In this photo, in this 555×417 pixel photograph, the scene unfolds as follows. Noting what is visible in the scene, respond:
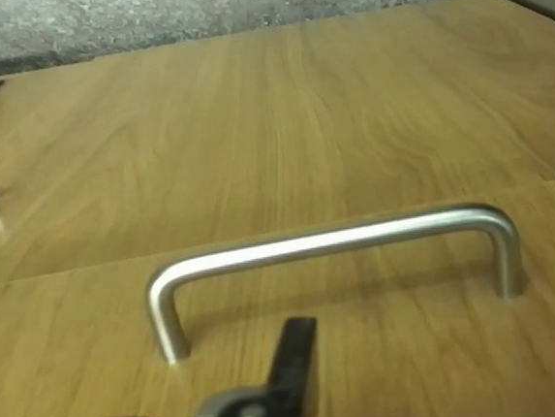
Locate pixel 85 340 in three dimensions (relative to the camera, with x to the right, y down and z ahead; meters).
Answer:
(-0.058, 0.041, 0.225)

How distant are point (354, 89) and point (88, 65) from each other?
1.111 feet

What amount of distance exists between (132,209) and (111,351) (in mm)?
162

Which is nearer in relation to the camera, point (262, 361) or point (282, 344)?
point (282, 344)

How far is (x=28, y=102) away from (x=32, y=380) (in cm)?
46.4

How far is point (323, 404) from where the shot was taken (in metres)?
0.177

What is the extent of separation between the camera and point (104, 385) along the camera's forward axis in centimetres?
20.4

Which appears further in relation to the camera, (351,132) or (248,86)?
(248,86)

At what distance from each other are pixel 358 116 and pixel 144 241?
0.571 feet

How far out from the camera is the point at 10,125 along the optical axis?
0.567m

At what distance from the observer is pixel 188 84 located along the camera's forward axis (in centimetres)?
59.3

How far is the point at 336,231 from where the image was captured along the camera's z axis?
0.191 metres

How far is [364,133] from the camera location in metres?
0.418

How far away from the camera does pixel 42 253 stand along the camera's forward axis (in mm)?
342

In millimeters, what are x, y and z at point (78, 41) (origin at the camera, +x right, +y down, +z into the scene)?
(-220, -187, 852)

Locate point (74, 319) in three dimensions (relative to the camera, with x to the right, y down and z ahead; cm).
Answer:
(-6.5, 3.6, 23.8)

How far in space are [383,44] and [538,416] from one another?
1.651ft

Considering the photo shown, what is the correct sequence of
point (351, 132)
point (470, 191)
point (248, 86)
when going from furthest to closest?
point (248, 86)
point (351, 132)
point (470, 191)

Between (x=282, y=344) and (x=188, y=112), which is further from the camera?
(x=188, y=112)

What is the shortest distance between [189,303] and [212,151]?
21.2 centimetres

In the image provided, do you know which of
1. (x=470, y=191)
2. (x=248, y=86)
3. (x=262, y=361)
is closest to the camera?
(x=262, y=361)

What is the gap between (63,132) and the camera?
525mm

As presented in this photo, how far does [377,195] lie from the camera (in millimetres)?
336
